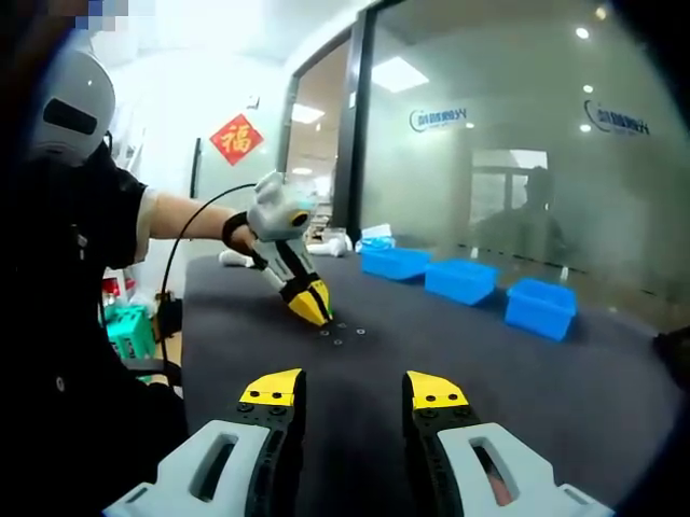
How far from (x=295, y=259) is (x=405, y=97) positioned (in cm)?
84.8

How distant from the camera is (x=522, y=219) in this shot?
1.611 feet

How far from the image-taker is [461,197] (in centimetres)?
63.5

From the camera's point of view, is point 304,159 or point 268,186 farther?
point 304,159

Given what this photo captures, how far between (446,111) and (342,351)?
0.803m

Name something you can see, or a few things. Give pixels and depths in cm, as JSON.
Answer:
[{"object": "loose washers", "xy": [339, 341], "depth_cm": 24.1}, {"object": "bins", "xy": [461, 280], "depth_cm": 37.0}]

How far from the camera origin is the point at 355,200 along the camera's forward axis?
100.9 cm

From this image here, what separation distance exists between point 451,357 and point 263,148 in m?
1.896

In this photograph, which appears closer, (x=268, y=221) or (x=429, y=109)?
(x=268, y=221)

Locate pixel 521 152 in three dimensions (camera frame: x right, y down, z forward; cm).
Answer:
(46.3, -31.8, 45.3)

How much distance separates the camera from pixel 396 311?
33.4 cm

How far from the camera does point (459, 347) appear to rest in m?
0.232

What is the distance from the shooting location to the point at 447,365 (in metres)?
0.199

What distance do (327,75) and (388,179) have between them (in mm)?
1173

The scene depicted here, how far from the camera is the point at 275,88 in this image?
1.441 metres

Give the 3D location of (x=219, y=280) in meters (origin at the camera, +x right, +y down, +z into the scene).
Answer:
(-0.278, 0.030, 0.409)

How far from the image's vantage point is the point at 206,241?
1485 mm

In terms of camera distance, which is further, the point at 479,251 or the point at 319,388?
the point at 479,251
